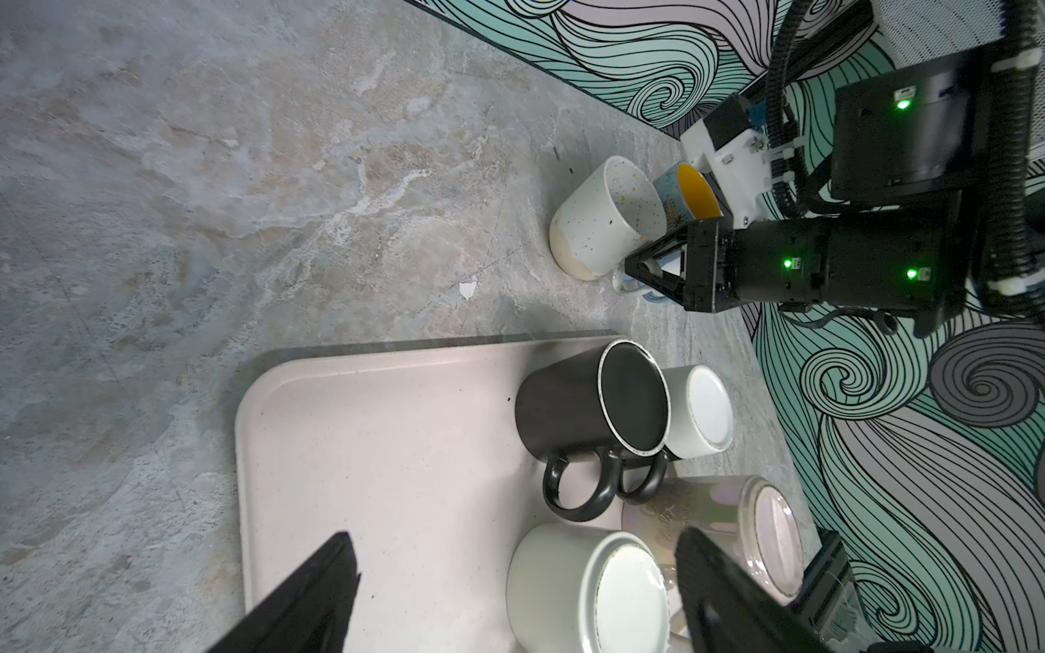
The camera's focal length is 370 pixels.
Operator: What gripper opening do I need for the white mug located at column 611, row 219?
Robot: 3.0 inches
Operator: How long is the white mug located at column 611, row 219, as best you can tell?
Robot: 4.9 inches
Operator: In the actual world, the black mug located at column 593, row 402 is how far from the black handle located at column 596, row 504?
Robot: 2.5 inches
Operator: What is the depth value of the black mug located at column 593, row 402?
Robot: 9.7 inches
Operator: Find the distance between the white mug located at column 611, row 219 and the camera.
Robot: 13.2 inches
